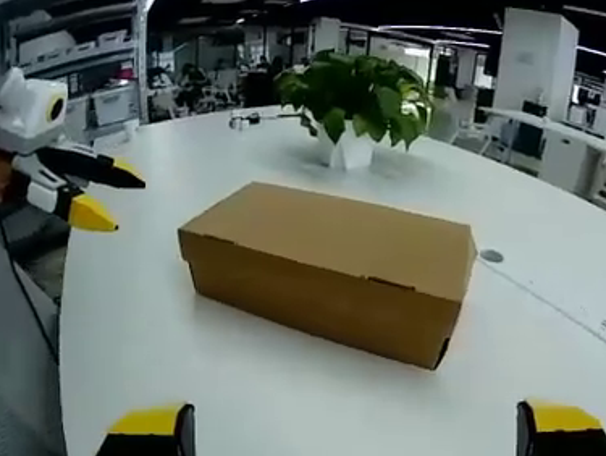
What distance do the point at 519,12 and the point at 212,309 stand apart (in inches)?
240.86

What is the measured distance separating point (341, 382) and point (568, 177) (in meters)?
3.10

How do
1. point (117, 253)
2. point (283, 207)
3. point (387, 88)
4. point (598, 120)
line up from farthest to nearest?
point (598, 120)
point (387, 88)
point (117, 253)
point (283, 207)

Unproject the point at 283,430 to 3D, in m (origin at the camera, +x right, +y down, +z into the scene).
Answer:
(-0.021, 0.163, 0.242)

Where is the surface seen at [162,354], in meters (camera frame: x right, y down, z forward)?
(-0.149, 0.126, 0.314)

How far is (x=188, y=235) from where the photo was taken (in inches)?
14.05

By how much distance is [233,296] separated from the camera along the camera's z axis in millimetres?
370

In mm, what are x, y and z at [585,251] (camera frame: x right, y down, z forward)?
(530, 33, 480)

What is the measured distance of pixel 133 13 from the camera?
2.82 metres

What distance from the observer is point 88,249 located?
0.51m

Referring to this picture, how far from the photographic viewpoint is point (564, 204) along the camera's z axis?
0.68 meters

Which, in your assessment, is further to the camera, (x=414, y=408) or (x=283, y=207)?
(x=283, y=207)

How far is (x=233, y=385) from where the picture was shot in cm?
28.4

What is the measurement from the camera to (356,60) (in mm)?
661

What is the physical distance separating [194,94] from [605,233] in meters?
5.92

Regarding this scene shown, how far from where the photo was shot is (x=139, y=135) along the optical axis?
137.1 centimetres

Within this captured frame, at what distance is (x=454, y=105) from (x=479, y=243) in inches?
209.23

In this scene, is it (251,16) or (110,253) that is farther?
(251,16)

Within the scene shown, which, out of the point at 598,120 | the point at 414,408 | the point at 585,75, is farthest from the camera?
the point at 585,75

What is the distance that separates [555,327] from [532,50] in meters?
5.65

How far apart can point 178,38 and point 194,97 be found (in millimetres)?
1694

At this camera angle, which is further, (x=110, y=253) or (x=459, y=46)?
(x=459, y=46)

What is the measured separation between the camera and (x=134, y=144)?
1.20m
